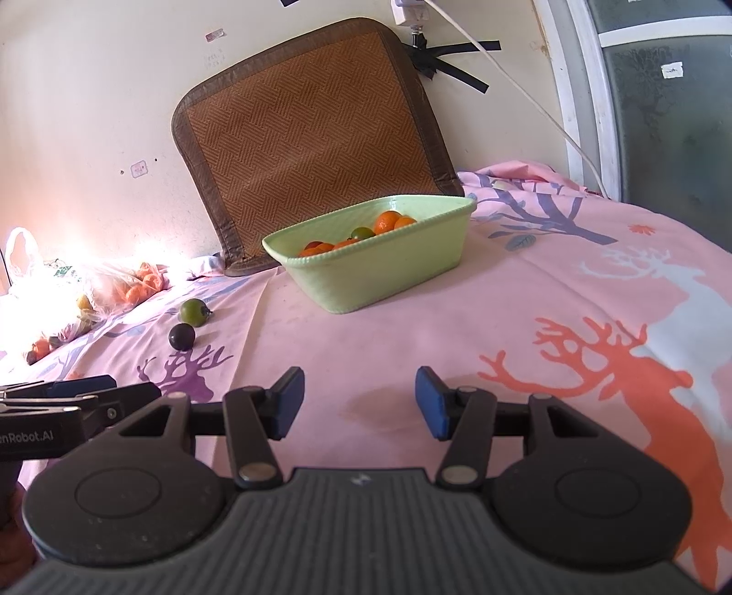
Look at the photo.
how far is it the green basket near (389, 275) to the surface at (147, 222)
(in centimetres) No need to be exact. Say it as you would aloud.
Forty-nine centimetres
What's the depth of the green basket near (389, 275) in this frame in centimetres? No need to be exact. Say it as you would aloud.
Twenty-six centimetres
How much extra depth does the surface at (262, 96) have over the surface at (238, 367) in centimetres? No need to be exact. Say it as you would aloud.
Twenty-two centimetres
what is distance of the surface at (147, 222) to the camera
(in centimetres) No need to be exact. Say it as you would aloud.
Fifty-two centimetres
How far from the camera would you say the surface at (223, 65) is in centimetres? No need to be exact. Say it as you would aloud.
Forty-two centimetres
For this image, determine the depth of the surface at (81, 147). (in centimetres) No need to be exact. Say it as you would aloud.
Forty-four centimetres
